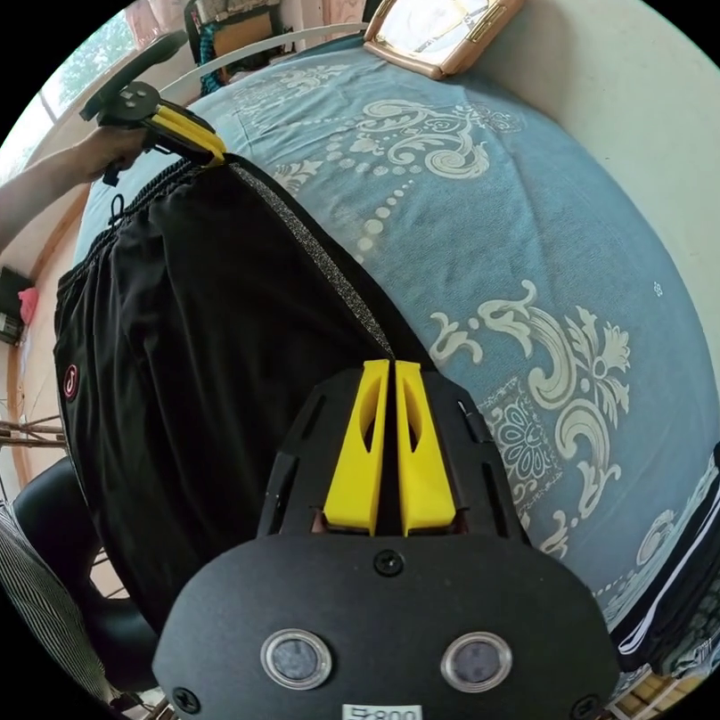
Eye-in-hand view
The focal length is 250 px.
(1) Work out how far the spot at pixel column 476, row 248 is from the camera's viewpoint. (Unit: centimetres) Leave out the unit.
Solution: 26.0
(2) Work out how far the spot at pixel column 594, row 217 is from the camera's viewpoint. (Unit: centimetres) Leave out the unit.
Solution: 25.4
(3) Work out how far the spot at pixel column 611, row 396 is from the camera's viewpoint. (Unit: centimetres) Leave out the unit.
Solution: 20.6
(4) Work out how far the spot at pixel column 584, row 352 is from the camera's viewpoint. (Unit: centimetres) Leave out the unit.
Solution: 22.2
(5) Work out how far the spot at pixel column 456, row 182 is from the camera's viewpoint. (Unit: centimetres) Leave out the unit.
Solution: 28.3
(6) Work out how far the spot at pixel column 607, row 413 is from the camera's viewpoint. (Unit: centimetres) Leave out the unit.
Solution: 20.4
